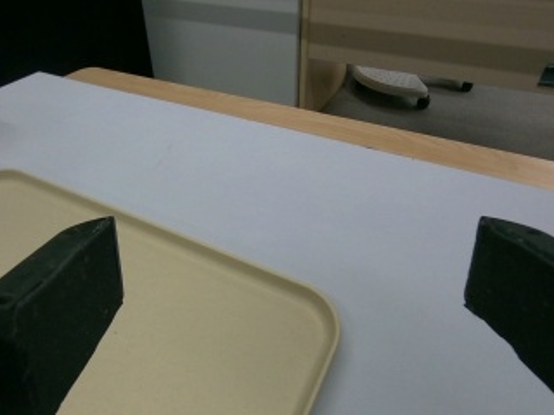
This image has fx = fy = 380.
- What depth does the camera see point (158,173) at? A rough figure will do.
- 379 mm.
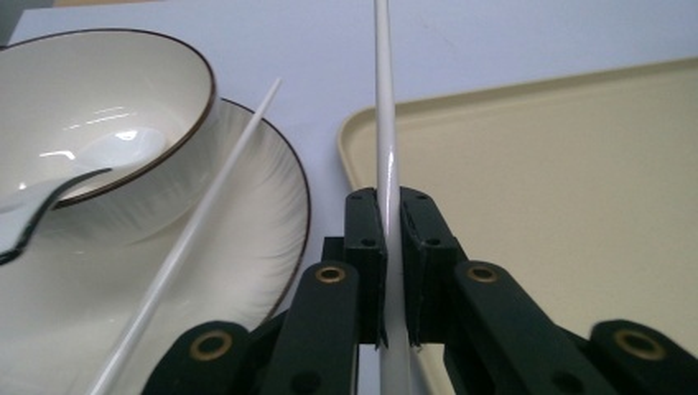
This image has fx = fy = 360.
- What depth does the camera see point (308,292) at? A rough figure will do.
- 67 mm.
